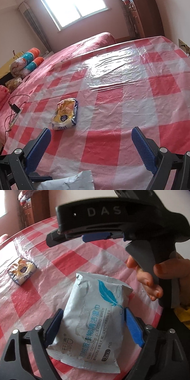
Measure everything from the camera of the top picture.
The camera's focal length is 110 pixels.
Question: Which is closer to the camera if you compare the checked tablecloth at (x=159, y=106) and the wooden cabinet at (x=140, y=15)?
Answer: the checked tablecloth

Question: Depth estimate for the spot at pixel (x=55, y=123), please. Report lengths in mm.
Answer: 201 millimeters

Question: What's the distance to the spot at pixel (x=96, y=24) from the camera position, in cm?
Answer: 213.2 centimeters

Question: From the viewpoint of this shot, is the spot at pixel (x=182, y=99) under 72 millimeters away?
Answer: no

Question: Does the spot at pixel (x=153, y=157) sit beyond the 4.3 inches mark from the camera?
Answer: no

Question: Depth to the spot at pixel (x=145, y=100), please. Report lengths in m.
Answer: 0.169 meters

